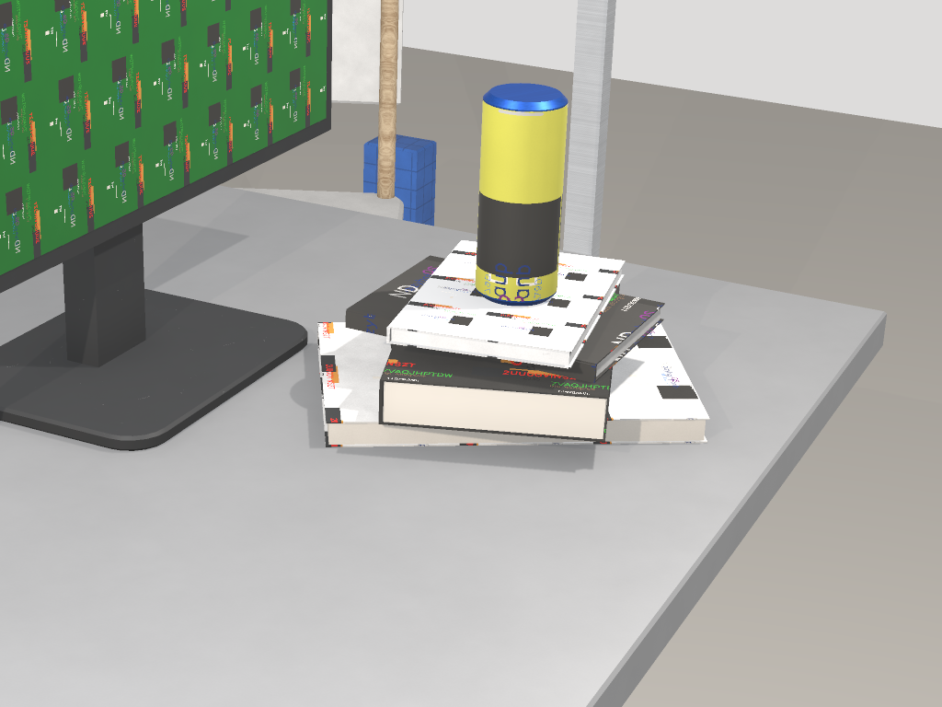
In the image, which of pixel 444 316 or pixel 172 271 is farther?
pixel 172 271

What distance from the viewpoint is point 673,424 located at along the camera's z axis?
1215 millimetres

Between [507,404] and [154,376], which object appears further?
[154,376]

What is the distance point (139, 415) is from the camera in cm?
120.4

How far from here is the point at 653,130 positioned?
5.168 m

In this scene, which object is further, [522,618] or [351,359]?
[351,359]

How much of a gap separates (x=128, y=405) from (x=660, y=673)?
1.589m

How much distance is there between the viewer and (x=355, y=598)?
1026 millimetres

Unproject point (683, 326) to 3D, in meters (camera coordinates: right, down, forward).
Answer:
(0.155, -0.020, 1.403)

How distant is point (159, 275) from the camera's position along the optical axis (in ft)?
4.783

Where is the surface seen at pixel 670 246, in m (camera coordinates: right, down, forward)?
(0.445, -0.240, 4.314)

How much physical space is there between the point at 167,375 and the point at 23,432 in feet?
0.354

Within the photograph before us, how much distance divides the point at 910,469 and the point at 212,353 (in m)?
2.215

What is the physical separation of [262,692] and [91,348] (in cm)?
39.6

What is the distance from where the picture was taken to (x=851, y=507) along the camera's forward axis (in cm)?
316.3

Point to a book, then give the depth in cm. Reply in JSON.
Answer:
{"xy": [505, 328], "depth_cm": 119.7}

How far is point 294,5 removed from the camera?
4.564 feet

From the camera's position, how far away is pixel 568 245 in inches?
140.45
